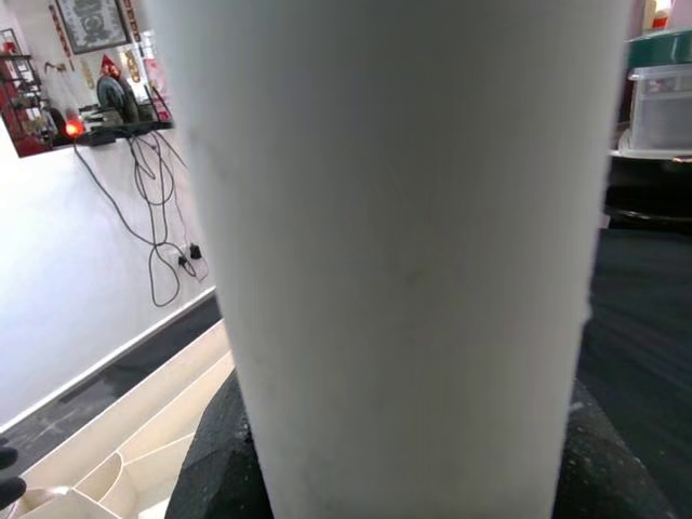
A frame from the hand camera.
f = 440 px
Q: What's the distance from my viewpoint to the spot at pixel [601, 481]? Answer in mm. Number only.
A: 63
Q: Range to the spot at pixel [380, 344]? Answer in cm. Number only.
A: 5.0
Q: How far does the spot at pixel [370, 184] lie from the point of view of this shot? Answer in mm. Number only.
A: 43
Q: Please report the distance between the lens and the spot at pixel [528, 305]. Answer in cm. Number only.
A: 5.0
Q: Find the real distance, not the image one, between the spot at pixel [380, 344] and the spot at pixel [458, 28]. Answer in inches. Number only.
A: 1.3
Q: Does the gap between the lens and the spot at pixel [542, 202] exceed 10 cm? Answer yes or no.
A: No.
